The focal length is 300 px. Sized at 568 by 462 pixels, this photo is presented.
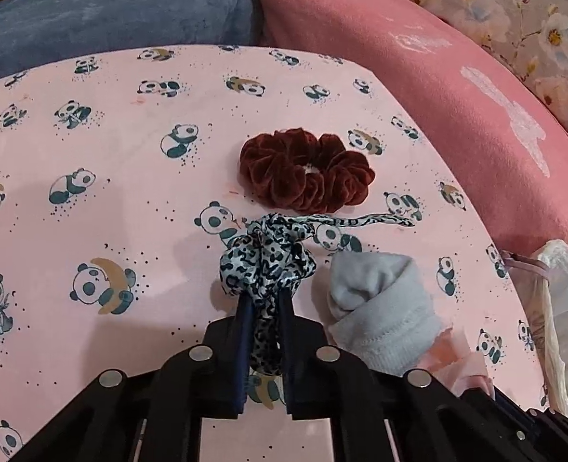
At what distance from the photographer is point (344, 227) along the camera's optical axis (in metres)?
0.189

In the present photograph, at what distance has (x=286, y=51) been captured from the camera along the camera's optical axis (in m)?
0.297

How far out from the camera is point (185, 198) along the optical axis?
16.3 cm

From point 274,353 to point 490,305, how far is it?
0.195 m

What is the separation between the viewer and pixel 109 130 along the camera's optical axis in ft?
0.558

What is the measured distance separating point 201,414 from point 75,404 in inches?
1.29

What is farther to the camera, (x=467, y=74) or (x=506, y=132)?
(x=467, y=74)

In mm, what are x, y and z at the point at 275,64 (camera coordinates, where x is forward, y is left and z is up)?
(270, 7, 170)

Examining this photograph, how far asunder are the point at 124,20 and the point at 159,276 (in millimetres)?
411

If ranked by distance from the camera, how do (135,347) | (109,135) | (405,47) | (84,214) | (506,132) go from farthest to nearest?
(405,47)
(506,132)
(109,135)
(84,214)
(135,347)

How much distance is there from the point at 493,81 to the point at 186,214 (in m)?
0.636

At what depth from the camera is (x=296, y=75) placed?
10.50 inches

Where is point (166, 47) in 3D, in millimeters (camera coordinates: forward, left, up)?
(240, 115, 183)

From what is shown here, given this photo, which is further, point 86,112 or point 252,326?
point 86,112

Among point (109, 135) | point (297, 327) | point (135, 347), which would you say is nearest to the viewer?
point (297, 327)

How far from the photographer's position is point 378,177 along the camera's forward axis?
0.225 metres

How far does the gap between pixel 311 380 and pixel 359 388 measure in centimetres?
1.3

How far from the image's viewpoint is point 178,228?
154 mm

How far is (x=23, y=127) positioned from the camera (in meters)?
0.150

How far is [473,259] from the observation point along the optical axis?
0.215 metres

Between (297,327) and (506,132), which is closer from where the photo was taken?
(297,327)

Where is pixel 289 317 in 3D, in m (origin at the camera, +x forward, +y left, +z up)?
(0.096, -0.002, -0.029)

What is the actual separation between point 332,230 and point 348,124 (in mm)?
117
